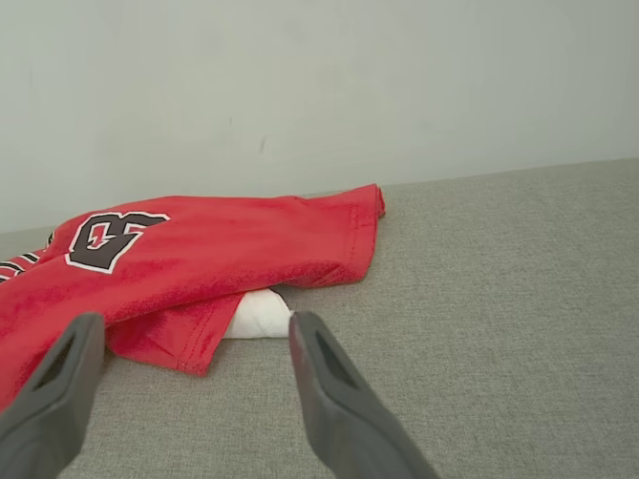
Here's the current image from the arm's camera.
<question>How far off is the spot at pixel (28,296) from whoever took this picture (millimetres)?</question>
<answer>~245 millimetres</answer>
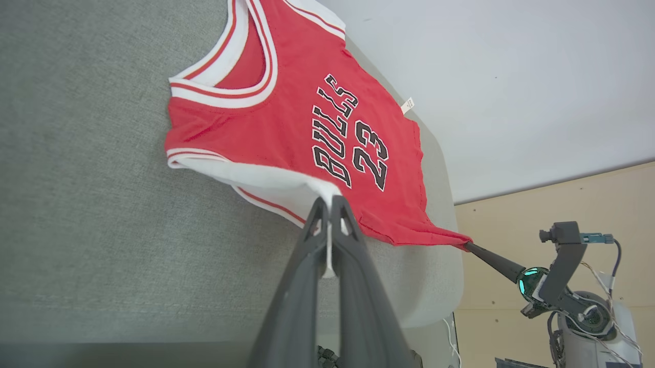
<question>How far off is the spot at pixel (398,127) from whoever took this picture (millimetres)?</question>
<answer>~478 millimetres</answer>
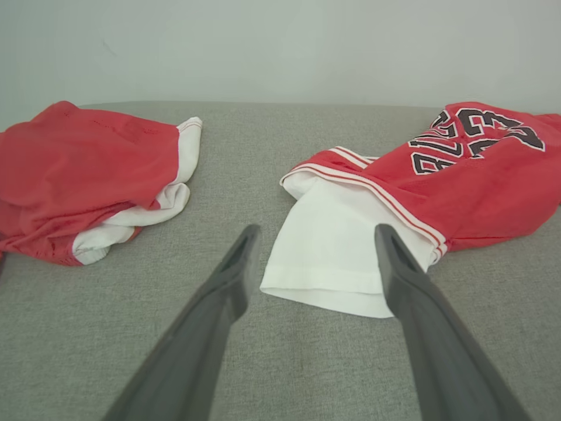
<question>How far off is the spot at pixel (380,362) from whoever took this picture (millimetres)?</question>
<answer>~181 millimetres</answer>
